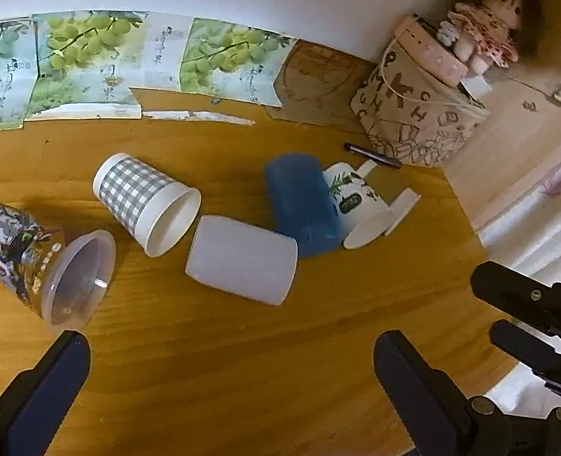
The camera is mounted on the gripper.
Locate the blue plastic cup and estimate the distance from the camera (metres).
x=302, y=203, 0.345 m
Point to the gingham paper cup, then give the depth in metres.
x=145, y=202, 0.257 m
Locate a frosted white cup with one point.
x=242, y=260
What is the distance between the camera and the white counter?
not visible
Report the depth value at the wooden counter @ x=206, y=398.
roughly 0.256 m
